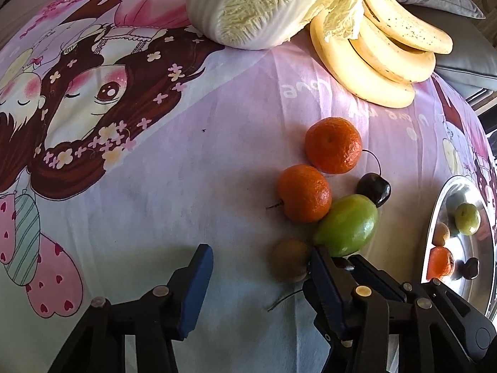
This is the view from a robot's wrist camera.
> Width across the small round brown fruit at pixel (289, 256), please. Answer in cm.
around 2.3 cm
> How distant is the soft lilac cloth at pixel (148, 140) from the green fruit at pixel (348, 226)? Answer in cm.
around 13.8 cm
